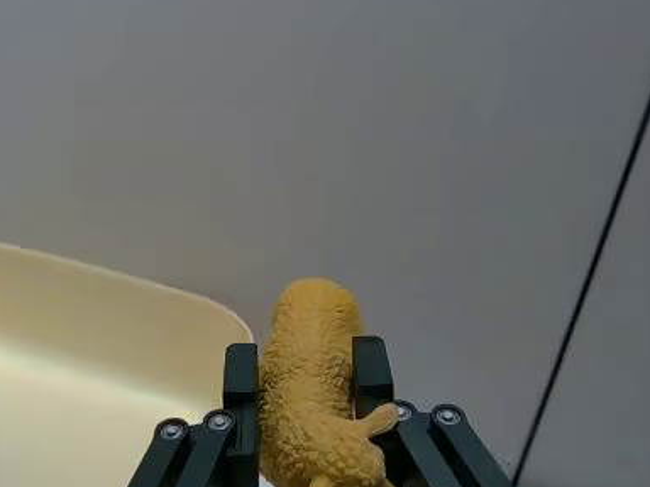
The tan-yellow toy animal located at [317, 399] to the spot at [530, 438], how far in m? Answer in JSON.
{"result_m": 0.351}

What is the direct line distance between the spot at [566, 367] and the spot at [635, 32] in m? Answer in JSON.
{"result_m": 0.212}

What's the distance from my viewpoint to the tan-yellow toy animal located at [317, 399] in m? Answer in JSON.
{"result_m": 0.156}

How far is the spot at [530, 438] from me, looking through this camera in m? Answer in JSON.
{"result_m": 0.463}

